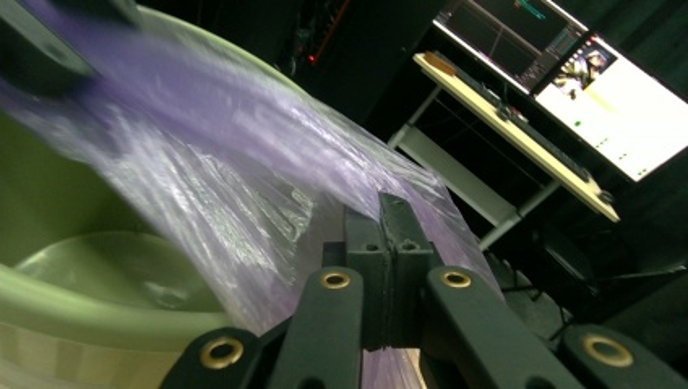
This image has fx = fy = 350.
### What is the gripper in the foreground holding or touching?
A thin, translucent purple plastic bag

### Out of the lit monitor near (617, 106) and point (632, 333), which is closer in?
Point (632, 333).

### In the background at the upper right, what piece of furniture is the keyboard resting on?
The keyboard is on a light-coloured desk.

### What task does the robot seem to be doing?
It seems to be fitting a plastic bag into a bin or taking one out.

